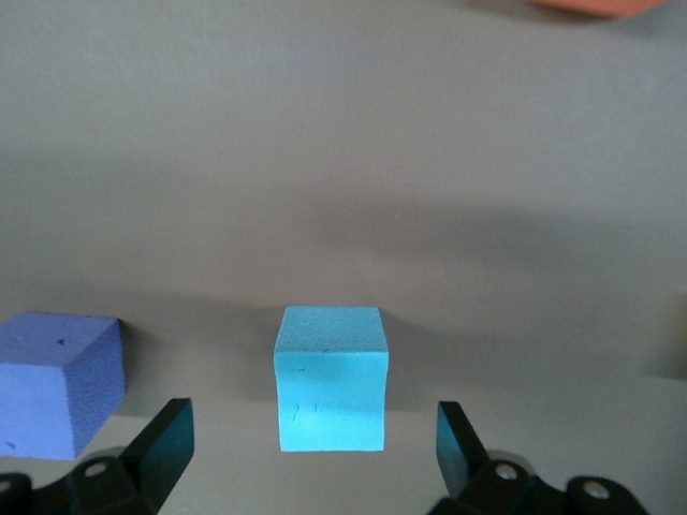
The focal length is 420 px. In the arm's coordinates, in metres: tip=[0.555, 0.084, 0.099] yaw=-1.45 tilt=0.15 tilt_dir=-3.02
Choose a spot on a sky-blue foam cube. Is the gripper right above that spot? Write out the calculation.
Sky-blue foam cube: at (330, 377)
Where the gripper would land: (324, 346)
Offset right in the picture ≈ 0.002 m
Offset up in the picture ≈ -0.014 m
Picture right, in the arm's axes = (cos(yaw), sin(yaw)) = (cos(-1.45), sin(-1.45)) = (0.121, -0.993)
Picture up, in the arm's axes = (-sin(yaw), cos(yaw)) = (0.993, 0.121)
Move = offset right × picture right + offset up × picture up = 0.002 × (0.121, -0.993) + (-0.014) × (0.993, 0.121) = (-0.014, -0.004) m
Goal = tip + move = (0.555, 0.084) + (-0.014, -0.004) = (0.541, 0.080) m
Distance to move = √((-0.014)² + (-0.004)²) = 0.015 m
Lined up (within 0.02 m)? 0.015 < 0.02, so yes
